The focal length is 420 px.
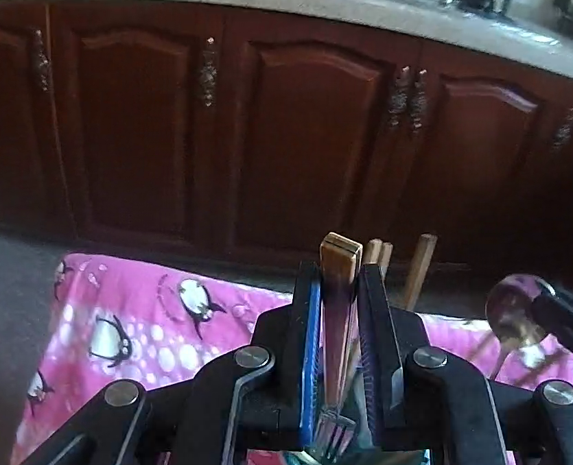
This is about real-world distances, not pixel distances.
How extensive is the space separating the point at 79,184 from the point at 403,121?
817mm

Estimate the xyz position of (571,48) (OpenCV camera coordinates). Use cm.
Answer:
(71.7, -45.2, 81.7)

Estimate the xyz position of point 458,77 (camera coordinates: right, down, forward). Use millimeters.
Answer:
(361, -322, 795)

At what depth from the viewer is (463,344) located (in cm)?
42.3

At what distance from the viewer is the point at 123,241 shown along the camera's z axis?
3.710 feet

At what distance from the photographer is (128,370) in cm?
38.6

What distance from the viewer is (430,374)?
75mm

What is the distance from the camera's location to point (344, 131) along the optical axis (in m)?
0.893

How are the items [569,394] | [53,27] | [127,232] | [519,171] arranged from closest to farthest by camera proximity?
1. [569,394]
2. [53,27]
3. [519,171]
4. [127,232]

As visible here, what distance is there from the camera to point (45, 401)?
370 millimetres

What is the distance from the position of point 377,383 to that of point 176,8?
82.2 centimetres

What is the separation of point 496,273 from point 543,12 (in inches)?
37.34

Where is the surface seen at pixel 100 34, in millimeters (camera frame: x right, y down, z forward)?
(-400, -393, 750)

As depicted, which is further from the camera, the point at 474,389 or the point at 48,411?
the point at 48,411

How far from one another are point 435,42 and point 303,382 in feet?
2.739

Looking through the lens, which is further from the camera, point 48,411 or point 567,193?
point 567,193

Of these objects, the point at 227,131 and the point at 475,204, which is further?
the point at 475,204

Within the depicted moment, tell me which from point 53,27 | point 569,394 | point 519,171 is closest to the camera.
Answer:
point 569,394

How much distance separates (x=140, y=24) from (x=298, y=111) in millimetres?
382

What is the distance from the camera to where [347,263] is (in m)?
0.112

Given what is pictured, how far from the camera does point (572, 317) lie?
162 mm

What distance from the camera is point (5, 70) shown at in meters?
0.789

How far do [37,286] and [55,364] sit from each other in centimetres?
81.2
